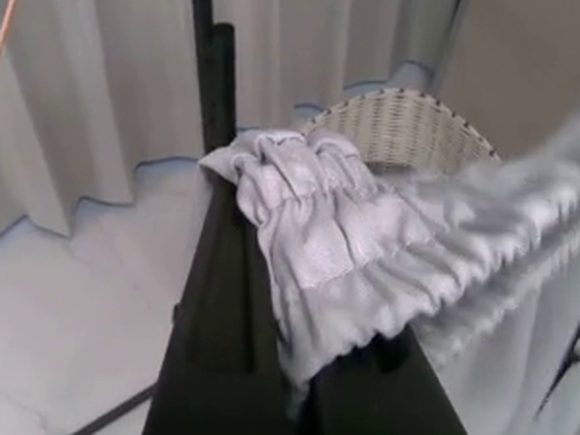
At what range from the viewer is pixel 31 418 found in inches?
43.98

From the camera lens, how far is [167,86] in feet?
4.610

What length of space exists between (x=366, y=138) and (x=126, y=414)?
2.181ft

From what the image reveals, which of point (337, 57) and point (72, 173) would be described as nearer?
point (72, 173)

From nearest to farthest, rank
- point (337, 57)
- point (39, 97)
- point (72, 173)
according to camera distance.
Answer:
point (39, 97) → point (72, 173) → point (337, 57)

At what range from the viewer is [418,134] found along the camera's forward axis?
112.5 cm

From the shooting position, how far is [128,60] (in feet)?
4.240

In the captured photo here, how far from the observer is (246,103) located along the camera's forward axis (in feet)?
5.278

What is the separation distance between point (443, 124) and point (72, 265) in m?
0.837

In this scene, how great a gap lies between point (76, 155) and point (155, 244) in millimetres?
270

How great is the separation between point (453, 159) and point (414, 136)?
0.278ft

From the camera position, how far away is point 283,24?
1.456 meters

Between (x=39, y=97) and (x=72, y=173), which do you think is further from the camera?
(x=72, y=173)

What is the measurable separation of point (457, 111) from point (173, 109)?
0.752m

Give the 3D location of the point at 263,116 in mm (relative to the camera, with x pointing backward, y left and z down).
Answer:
(-1615, 71, -261)

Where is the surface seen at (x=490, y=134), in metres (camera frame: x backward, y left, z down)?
(-1.651, -0.502, -0.213)

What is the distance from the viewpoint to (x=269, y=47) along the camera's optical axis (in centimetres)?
145.5

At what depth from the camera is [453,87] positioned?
5.545 ft

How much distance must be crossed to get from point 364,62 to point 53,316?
106.3cm

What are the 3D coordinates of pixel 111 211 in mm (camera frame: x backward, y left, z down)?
(-1479, 435, -14)

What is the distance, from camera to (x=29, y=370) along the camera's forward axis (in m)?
1.182

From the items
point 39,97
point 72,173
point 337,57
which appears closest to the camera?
point 39,97
